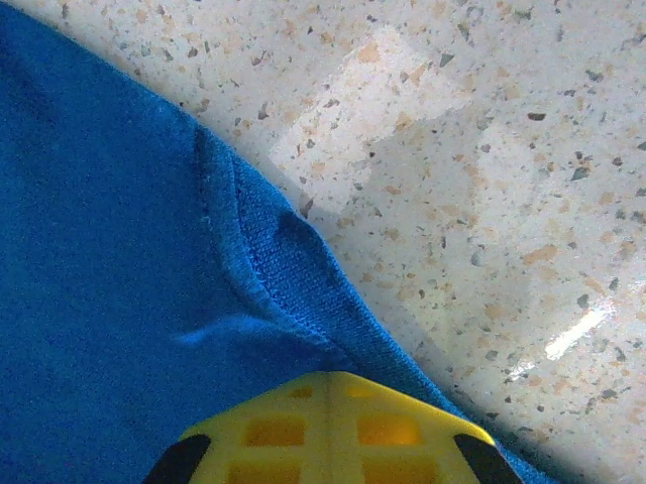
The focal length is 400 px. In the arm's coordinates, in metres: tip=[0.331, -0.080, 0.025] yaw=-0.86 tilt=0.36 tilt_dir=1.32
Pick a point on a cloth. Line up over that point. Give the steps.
Cloth: at (169, 291)
Spot straight below the gripper: (337, 374)
Gap right in the picture ≈ -0.049 m
Gap up in the picture ≈ 0.018 m
Picture right, in the arm's axes = (cos(yaw), sin(yaw)) = (cos(-0.86), sin(-0.86)) = (0.652, -0.758)
Picture up, in the arm's axes = (-sin(yaw), cos(yaw)) = (0.758, 0.652)
Move = gap right × picture right + gap up × picture up = -0.049 × (0.652, -0.758) + 0.018 × (0.758, 0.652) = (-0.018, 0.049) m
Goal = tip + move = (0.331, -0.080) + (-0.018, 0.049) = (0.313, -0.031) m
Distance to move = √((-0.018)² + 0.049²) = 0.052 m
Lined up before the move (within 0.02 m)? 0.052 ≥ 0.02, so no
